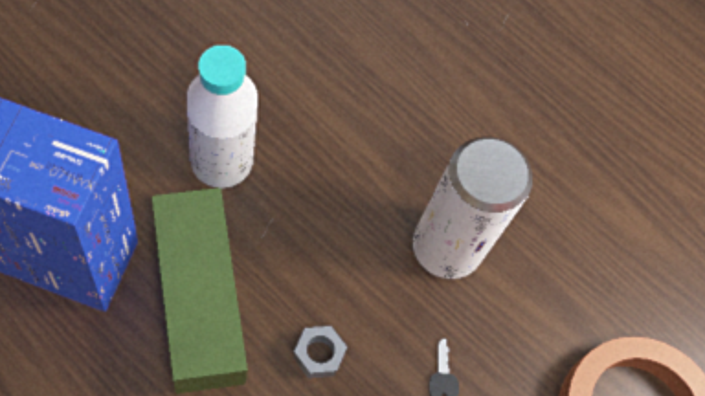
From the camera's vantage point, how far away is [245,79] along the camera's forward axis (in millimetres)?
650

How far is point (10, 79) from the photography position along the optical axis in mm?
758

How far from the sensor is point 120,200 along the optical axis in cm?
62.3

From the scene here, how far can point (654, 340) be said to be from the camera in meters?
0.713

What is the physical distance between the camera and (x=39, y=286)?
2.271 feet

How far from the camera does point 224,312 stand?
66.2cm
